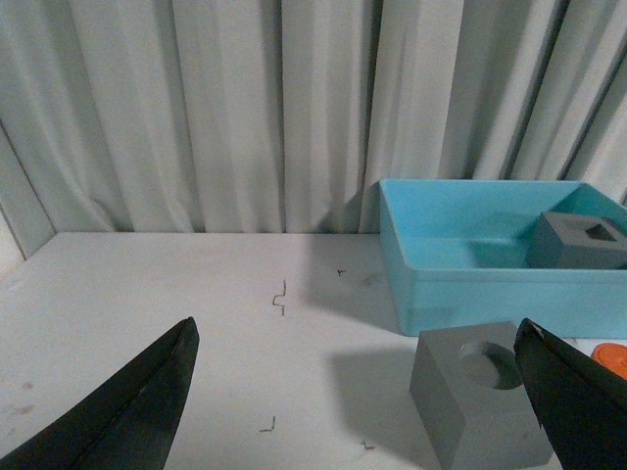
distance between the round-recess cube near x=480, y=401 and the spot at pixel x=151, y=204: 53.4 cm
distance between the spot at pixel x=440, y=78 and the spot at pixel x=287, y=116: 20.7 cm
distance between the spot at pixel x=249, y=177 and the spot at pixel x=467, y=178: 34.0 cm
